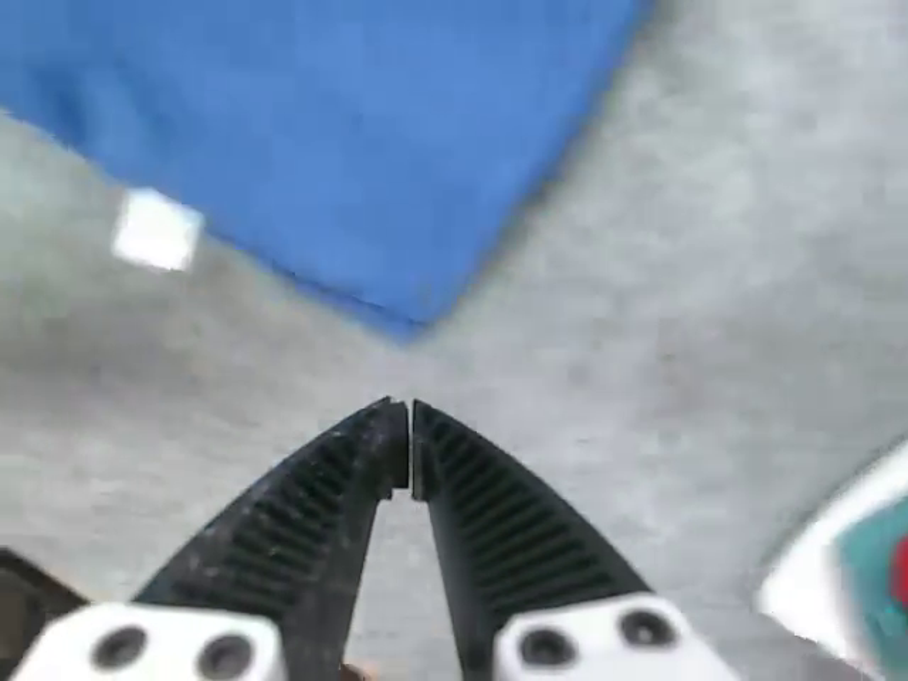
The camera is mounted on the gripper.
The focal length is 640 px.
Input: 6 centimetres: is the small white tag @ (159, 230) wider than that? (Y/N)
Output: N
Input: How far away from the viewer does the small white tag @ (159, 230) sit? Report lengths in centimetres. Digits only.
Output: 18.2
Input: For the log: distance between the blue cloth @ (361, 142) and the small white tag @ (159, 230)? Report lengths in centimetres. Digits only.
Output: 6.4
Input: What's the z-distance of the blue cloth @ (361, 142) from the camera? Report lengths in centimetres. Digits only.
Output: 16.9
